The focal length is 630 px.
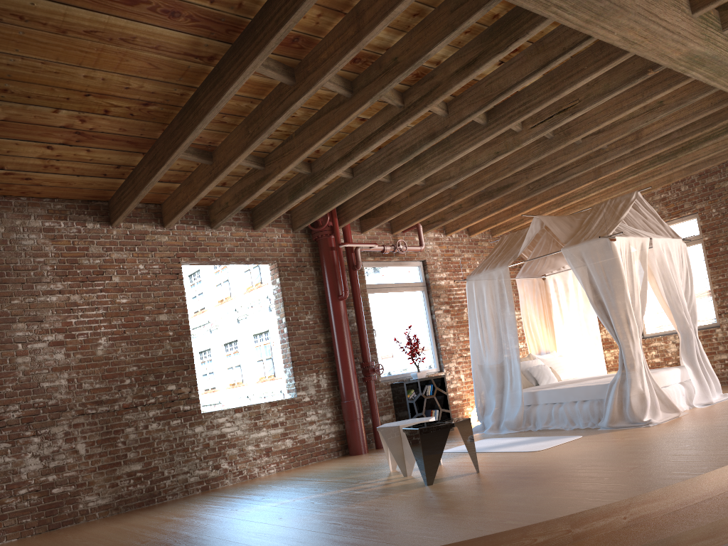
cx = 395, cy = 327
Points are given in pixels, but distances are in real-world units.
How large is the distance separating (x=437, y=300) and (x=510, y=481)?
538cm

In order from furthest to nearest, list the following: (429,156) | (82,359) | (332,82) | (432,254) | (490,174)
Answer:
(432,254)
(490,174)
(429,156)
(82,359)
(332,82)

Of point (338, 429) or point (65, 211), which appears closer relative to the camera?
point (65, 211)

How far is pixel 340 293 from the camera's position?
8433mm

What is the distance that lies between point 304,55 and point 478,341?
181 inches

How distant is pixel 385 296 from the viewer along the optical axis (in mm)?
9471

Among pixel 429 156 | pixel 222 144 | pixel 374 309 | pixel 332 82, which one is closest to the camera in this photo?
pixel 332 82

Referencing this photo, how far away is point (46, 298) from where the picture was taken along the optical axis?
6.42 metres

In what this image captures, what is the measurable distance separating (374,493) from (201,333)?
32043mm

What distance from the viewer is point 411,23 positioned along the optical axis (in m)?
4.74

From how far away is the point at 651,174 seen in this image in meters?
9.48

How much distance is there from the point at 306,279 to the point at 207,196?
174 centimetres

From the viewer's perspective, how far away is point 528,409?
26.0 feet

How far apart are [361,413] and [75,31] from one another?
5.49 meters

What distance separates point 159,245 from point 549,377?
17.5 ft

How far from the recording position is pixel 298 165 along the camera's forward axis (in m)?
6.84

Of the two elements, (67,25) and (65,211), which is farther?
(65,211)

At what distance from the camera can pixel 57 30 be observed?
4.07 meters

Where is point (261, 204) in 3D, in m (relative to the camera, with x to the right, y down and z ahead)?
(-1.69, -1.55, 7.90)

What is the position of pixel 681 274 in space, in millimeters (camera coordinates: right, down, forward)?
(3627, -665, 7953)

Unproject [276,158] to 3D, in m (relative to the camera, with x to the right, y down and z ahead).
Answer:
(-1.23, -1.73, 6.45)

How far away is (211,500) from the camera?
254 inches

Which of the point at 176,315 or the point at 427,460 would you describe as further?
the point at 176,315
